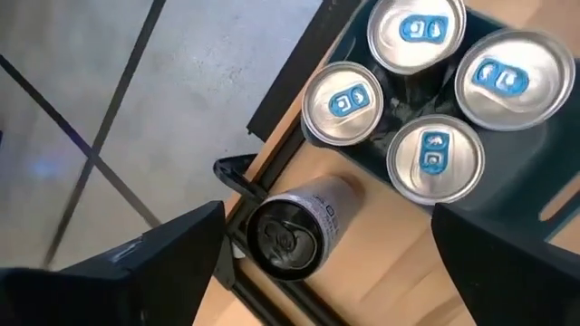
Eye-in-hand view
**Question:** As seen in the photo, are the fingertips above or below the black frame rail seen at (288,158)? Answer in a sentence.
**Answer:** In the photo, the fingertips are below the black frame rail seen at (288,158).

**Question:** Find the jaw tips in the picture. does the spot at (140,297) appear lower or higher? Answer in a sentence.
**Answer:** In the picture, the spot at (140,297) appears lower than the jaw tips.

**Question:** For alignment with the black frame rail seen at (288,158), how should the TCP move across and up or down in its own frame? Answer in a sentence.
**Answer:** To line the gripper up with the black frame rail seen at (288,158) in its own frame, it should move 16 mm to the left and 52 mm down.

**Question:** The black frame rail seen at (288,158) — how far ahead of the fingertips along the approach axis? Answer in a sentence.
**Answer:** The axial distance from the jaws to the black frame rail seen at (288,158) is 227 mm.

